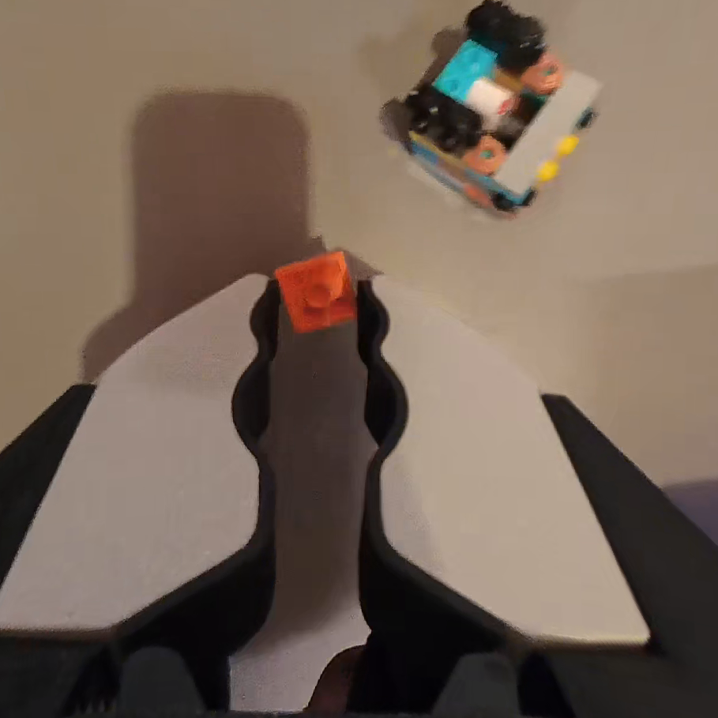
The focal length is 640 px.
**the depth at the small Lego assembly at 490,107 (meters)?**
roughly 0.149 meters

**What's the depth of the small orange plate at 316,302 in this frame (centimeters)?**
roughly 15.0 centimeters

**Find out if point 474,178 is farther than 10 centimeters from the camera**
yes

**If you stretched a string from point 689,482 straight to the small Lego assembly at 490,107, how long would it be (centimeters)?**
roughly 12.0 centimeters

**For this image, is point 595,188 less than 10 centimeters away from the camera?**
no

